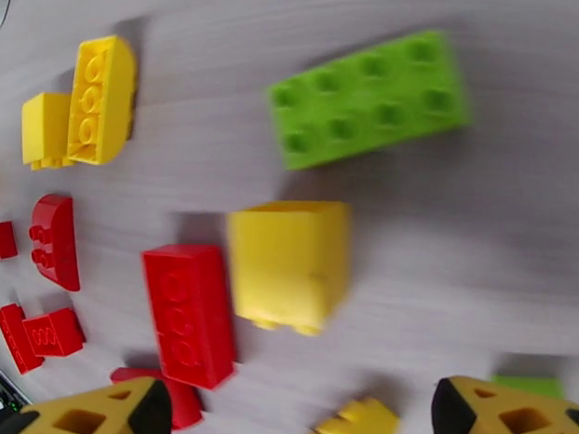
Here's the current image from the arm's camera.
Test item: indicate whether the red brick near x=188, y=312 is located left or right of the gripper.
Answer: Confirmed: left.
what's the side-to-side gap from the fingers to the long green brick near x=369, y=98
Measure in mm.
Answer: About 16 mm to the right, I think.
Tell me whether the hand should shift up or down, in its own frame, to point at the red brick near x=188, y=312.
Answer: In the tool frame, pointing straight at the red brick near x=188, y=312 requires the gripper to move down.
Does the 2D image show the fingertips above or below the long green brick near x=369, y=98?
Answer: In the 2D image, the fingertips are below the long green brick near x=369, y=98.
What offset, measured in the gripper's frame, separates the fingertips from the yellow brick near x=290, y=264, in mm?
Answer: Shift 8 mm to the left, 14 mm up and 42 mm forward.
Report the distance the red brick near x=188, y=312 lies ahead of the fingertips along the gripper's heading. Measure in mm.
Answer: 63 mm forward.
